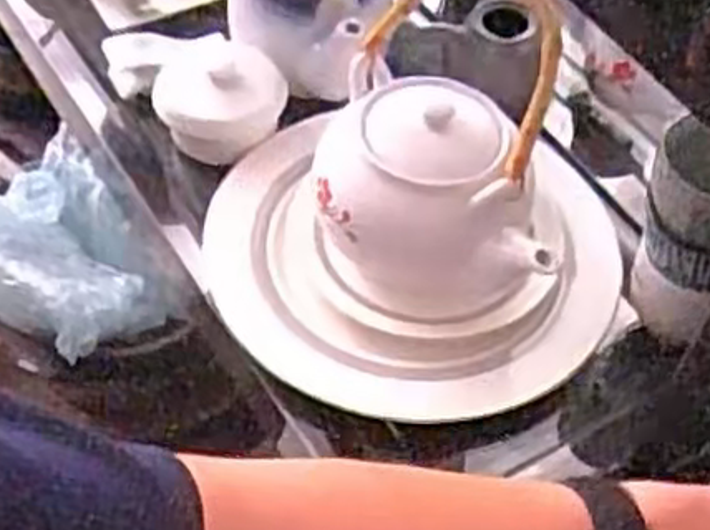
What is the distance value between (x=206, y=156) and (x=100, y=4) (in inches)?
8.48

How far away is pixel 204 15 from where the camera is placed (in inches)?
34.15

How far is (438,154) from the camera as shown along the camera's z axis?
64.8 centimetres

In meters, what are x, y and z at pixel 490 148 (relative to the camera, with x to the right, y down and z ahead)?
(0.078, -0.068, 0.657)

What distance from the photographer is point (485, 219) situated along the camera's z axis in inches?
25.37

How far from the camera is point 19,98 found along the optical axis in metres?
1.16

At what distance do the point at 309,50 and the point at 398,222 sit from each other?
0.595ft

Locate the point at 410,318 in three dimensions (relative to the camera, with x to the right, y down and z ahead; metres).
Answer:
(0.034, 0.033, 0.688)

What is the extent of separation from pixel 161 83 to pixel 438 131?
23.0cm

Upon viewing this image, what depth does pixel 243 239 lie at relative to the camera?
0.75 metres

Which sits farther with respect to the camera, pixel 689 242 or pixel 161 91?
pixel 161 91

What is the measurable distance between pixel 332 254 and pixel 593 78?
25.7 centimetres

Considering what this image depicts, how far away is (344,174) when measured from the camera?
2.194 ft

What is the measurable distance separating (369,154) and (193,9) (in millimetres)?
290

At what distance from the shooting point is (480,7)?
0.79 metres

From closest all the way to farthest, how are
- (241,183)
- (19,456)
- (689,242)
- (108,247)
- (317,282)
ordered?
(19,456) < (689,242) < (317,282) < (241,183) < (108,247)

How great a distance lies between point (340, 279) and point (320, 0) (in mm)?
203

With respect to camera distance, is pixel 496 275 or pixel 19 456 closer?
pixel 19 456

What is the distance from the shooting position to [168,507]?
352 millimetres

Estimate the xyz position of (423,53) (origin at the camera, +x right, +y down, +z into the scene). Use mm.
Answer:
(50, -152, 824)

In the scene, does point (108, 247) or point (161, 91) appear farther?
point (108, 247)

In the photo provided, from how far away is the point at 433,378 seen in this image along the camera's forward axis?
2.188 feet

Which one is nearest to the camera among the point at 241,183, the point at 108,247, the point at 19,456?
the point at 19,456
